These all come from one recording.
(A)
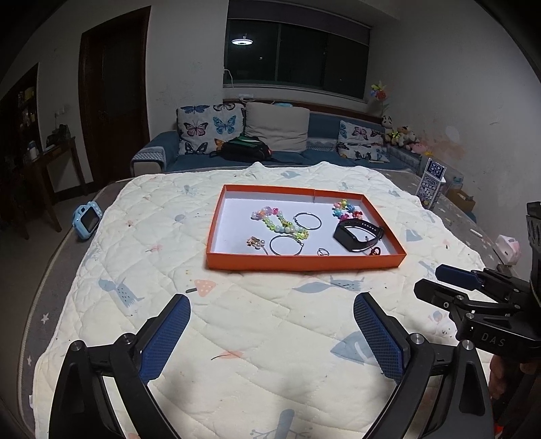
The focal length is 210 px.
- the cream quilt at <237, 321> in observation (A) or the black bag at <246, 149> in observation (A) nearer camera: the cream quilt
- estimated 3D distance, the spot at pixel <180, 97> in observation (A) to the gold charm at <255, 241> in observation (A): 199.5 cm
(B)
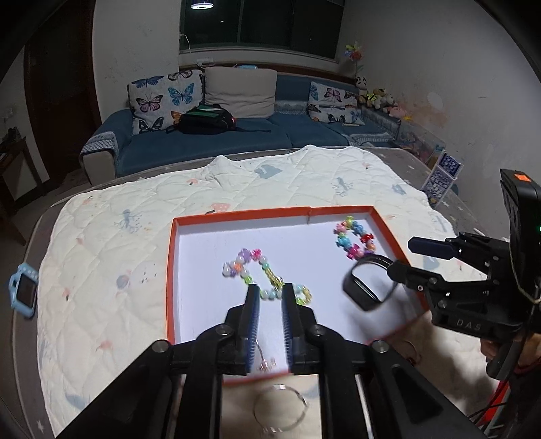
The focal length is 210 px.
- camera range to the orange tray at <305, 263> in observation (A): 26.5 cm
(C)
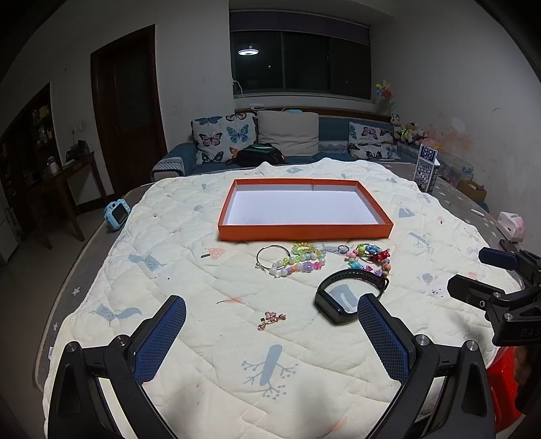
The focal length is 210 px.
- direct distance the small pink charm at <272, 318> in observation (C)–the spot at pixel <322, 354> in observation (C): 7.0 cm
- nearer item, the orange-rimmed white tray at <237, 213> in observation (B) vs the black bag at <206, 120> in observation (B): the orange-rimmed white tray
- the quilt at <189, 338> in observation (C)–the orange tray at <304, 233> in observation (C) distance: 22.4 cm
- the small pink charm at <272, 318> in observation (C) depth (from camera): 22.2 cm
